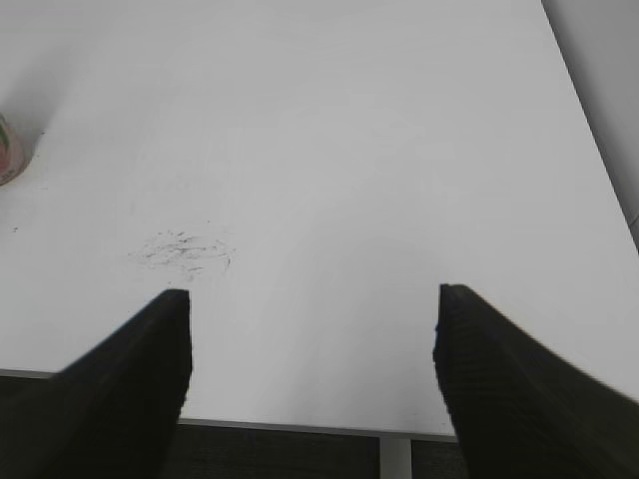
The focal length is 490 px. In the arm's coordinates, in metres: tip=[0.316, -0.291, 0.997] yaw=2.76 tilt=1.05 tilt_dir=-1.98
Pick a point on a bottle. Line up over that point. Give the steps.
Bottle: pixel (14, 162)
Where the gripper would land: (293, 475)
Offset right in the image: about -0.246 m
Offset up in the image: about 0.246 m
Image right, in the arm's axes = (cos(yaw), sin(yaw)) = (cos(2.76), sin(2.76)) = (-0.928, 0.372)
Image up, in the arm's axes = (-sin(yaw), cos(yaw)) = (-0.372, -0.928)
Move = offset right * image right + offset up * image up = -0.246 * (-0.928, 0.372) + 0.246 * (-0.372, -0.928) = (0.137, -0.320) m
New position = tip + move = (0.316, -0.291) + (0.137, -0.320) = (0.453, -0.611) m
Length of the move = sqrt(0.137^2 + (-0.320)^2) = 0.348 m
Lined up before the move (within 0.02 m)? 0.348 >= 0.02, so no
